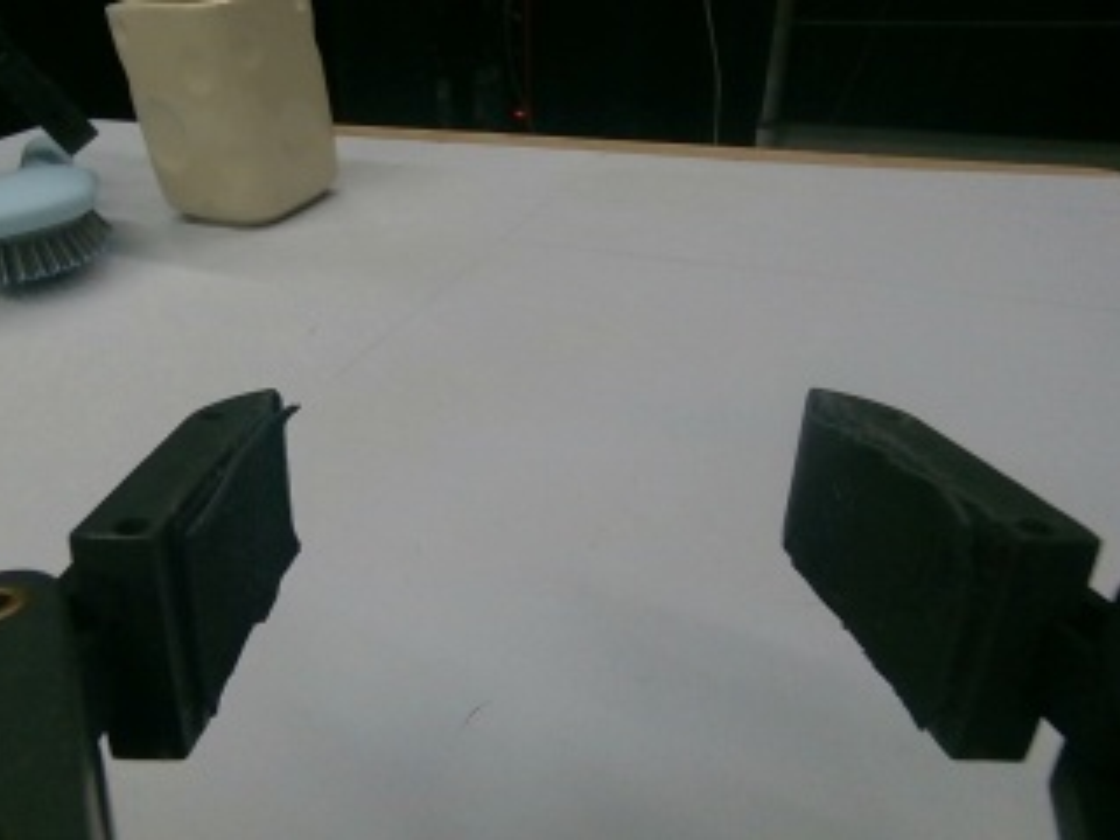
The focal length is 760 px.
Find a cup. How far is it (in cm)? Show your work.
Pixel: (218, 57)
Opposite edges: (141, 121), (324, 87)
Size in pixels = √((324 - 141)² + (121 - 87)²) = 186 px
Physical size ≈ 9.4 cm
Depth = focal length × physical size / size in pixels = 760 × 9.4 / 186 = 38.4 cm
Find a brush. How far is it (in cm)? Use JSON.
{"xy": [22, 222], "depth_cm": 32.5}
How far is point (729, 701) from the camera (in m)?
0.153
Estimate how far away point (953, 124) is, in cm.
140.4
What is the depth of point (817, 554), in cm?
9.4
